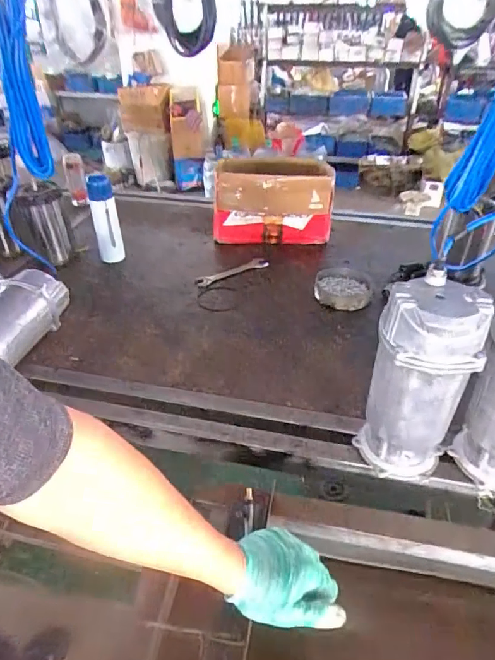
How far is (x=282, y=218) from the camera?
53.66 inches

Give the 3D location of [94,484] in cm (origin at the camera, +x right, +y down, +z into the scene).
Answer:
(-13.8, 14.0, 40.7)

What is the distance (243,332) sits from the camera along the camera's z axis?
41.03 inches

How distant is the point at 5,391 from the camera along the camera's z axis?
12.72 inches

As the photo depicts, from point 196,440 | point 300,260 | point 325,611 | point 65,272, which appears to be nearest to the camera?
point 325,611

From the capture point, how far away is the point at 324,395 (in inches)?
33.90

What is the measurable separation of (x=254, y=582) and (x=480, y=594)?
15.72 inches

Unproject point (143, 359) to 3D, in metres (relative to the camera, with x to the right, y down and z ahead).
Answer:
(-0.222, 0.062, 0.957)

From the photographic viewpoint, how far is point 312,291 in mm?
1126

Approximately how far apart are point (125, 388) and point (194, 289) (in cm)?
35.3

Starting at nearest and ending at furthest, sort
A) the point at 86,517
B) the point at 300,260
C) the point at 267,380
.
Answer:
the point at 86,517 < the point at 267,380 < the point at 300,260

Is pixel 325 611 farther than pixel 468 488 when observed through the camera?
No

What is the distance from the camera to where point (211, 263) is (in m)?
1.414

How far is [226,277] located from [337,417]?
55.5 cm

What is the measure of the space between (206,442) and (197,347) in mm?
269

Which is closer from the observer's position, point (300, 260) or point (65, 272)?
point (65, 272)

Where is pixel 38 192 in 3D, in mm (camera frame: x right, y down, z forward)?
(-575, -379, 1244)

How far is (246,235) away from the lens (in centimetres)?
140.0

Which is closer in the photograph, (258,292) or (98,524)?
(98,524)

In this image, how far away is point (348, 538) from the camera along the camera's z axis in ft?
2.146

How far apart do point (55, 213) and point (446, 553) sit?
122.0cm

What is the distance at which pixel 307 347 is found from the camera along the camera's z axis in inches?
39.04

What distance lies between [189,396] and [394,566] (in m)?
0.443
